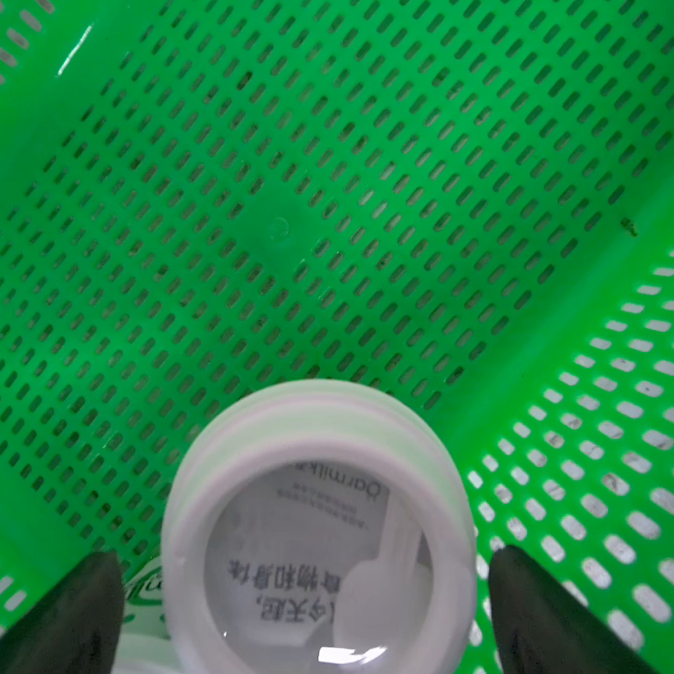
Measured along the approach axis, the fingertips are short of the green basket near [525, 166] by 10cm.
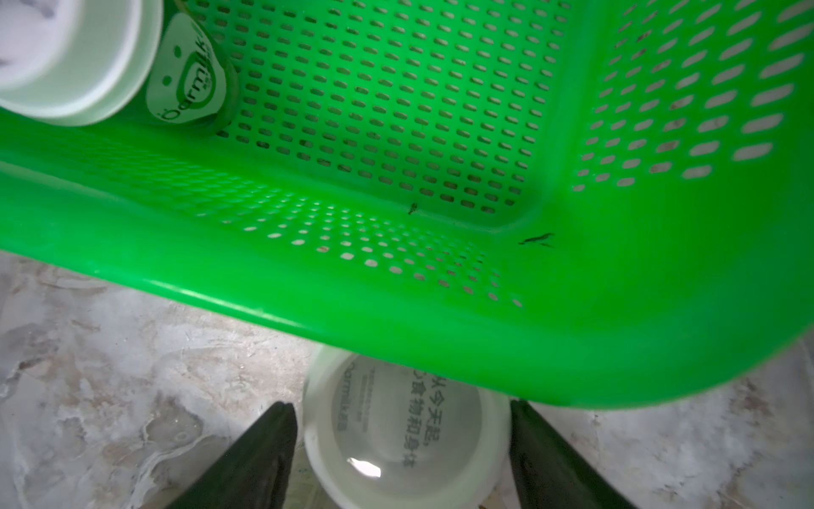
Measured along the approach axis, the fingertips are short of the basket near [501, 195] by 9cm.
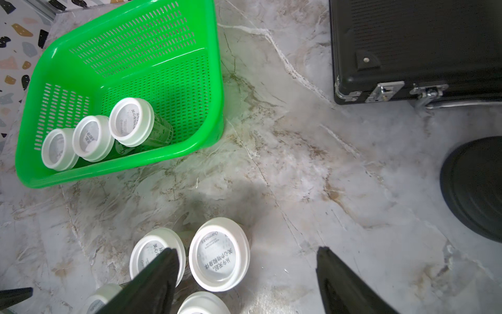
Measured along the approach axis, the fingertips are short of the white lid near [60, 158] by 20cm.
